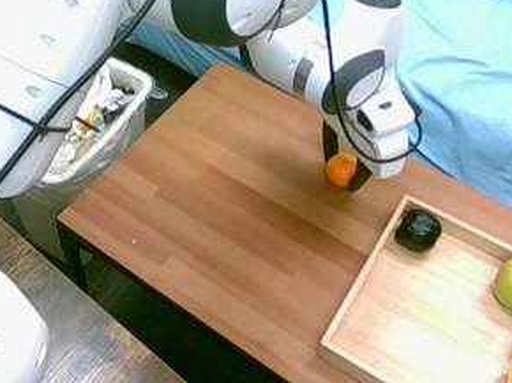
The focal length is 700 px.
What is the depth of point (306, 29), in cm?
88.7
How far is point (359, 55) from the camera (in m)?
0.847
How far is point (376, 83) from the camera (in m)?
0.876
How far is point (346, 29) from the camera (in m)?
0.861
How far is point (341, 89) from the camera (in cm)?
84.1
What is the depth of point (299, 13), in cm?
67.0
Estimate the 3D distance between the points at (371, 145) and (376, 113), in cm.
6.1
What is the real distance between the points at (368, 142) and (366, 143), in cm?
0.4
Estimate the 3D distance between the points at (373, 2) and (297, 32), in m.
0.098
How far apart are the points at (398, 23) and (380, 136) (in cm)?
15.7
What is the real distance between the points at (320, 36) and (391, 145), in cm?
19.2
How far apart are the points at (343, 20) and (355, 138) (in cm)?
21.4
